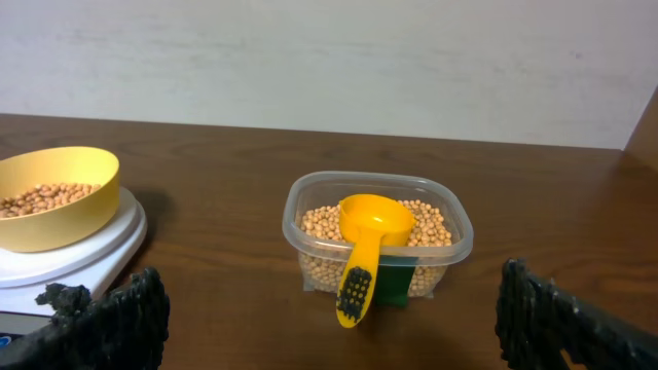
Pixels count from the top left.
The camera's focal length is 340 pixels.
What left-right shift would put the TCP in line with the scale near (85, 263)?
[1] 0.203 m to the right
[2] 0.203 m to the left
=> 2
Do you need to move left to be aligned with the pale-yellow bowl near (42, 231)?
[1] No
[2] Yes
=> 2
how far away is the pale-yellow bowl from the camera in this shot
[1] 0.143 m
[2] 0.081 m
[3] 0.252 m
=> 3
